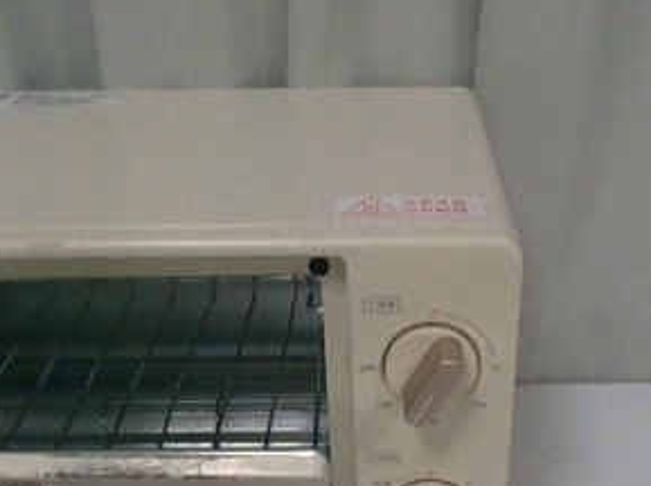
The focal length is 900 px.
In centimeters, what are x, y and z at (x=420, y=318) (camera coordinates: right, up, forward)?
(3.5, -2.8, 32.7)

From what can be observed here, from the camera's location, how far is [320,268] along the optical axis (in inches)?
12.95

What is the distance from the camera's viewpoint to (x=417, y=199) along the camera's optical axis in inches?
13.83

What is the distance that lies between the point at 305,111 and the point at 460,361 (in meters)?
0.186

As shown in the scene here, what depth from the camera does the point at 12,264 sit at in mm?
328

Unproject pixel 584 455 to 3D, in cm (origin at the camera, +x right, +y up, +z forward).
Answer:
(15.7, -12.9, 52.6)

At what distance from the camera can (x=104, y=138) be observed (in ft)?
1.417

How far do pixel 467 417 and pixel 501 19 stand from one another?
22.7cm

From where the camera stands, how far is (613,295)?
56.1 centimetres

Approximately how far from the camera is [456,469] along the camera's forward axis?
35.6 cm

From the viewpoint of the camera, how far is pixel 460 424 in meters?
0.346

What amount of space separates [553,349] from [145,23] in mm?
322

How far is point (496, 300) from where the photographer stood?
1.056ft

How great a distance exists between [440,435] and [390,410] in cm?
2.3

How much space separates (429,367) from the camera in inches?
12.87

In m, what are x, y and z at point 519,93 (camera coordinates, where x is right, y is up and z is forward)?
(0.106, 0.081, 0.493)

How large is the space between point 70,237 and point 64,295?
0.223 m
